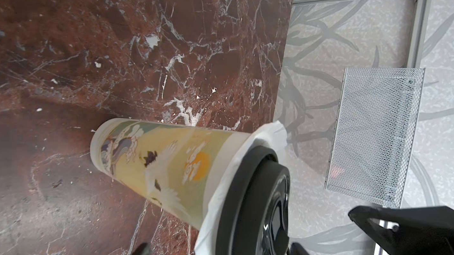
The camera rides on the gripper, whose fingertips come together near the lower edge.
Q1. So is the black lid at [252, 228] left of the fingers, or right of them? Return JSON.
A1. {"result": "right"}

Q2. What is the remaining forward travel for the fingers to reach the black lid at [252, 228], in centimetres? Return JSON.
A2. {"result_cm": 2.2}

